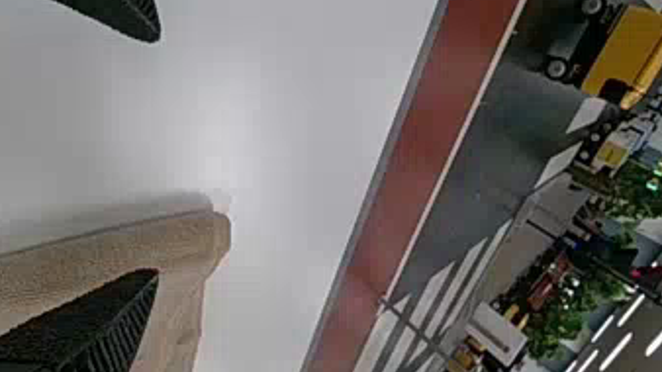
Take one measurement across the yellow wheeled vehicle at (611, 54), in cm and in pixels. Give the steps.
True size ≈ 70.0 cm
Edge pixels: (595, 94), (631, 6)
Size in the image = sqrt((631 - 595)^2 + (94 - 6)^2) = 95 px
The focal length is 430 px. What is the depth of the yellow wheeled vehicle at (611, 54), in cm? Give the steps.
Distance from the camera = focal length * true size / size in the image = 430 * 70.0 / 95 = 316.8 cm
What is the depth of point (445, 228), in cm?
382.0
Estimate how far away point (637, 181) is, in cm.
764.7
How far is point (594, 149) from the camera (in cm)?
719.7
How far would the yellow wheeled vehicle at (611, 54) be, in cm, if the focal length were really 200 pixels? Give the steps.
Distance from the camera = focal length * true size / size in the image = 200 * 70.0 / 95 = 147.4 cm
